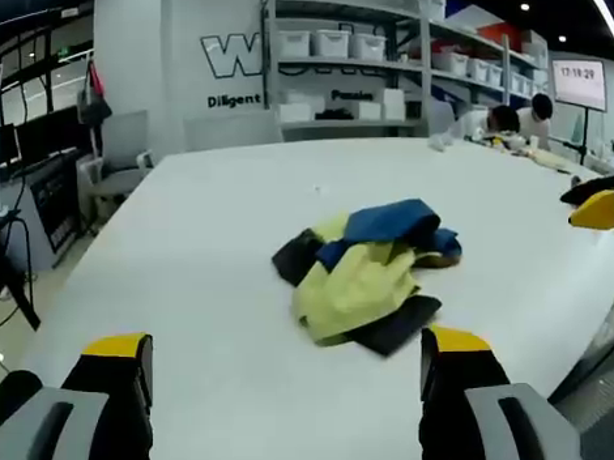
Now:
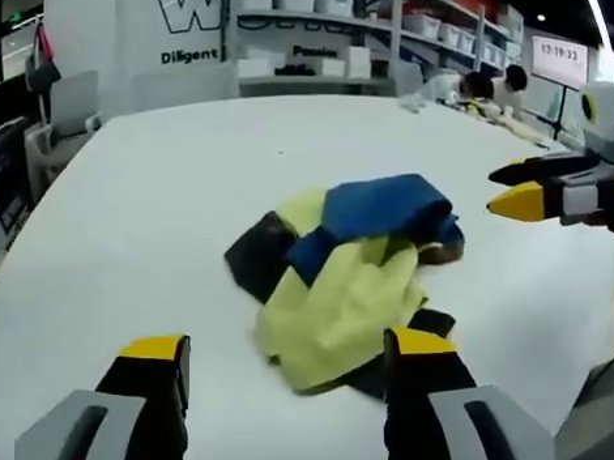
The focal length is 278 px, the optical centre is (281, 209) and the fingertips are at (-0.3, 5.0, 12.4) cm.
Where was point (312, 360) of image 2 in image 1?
[329, 318]
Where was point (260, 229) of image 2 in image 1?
[299, 240]
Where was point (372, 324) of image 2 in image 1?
[372, 297]
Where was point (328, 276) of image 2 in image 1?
[343, 265]
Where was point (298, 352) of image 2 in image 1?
[319, 314]
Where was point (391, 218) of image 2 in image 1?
[392, 229]
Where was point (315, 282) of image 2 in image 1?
[334, 270]
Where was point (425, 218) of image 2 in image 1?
[416, 228]
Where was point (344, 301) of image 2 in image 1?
[354, 282]
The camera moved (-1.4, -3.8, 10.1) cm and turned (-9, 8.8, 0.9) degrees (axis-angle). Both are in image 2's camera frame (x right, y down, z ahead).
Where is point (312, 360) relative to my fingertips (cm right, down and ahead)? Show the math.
Match in image 1: (329, 318)
Lens distortion: too large to triangulate
Depth ≈ 16.8 cm
Right of the camera ≈ 2.1 cm
Down from the camera ≈ 10.2 cm
Offset = (right, down, depth) - fingertips = (2.1, 10.2, 16.8) - (-0.3, 5.0, 12.4) = (2.4, 5.2, 4.4) cm
Between the fingers? no
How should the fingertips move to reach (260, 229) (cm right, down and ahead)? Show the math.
Match in image 1: (299, 240)
Lens distortion: small
With the camera's turn undone = (299, 240) rotated by (9, -8.8, -0.9) degrees = (256, 196)
Disparity in y = 196 - 229 = -33 px
Pixels from centre = 196 - 209 = -13 px
Depth = (focal length * move down - pixels from centre * move ahead) / disparity = (278 * (-3.8) - (-13) * 10.1) / (-33) = (-1056.4 - (-131.3)) / (-33) = -925.1 / (-33) = 28.0 cm
Right of the camera = (x - centre x) * depth / focal length = (260 - 281) * 28.0 / 278 = -2.1 cm
Down from the camera = (y - centre y) * depth / focal length = (229 - 209) * 28.0 / 278 = 2.0 cm
Offset = (right, down, depth) - fingertips = (-2.1, 2.0, 28.0) - (-0.3, 5.0, 12.4) = (-1.8, -3.0, 15.6) cm
Between the fingers? no
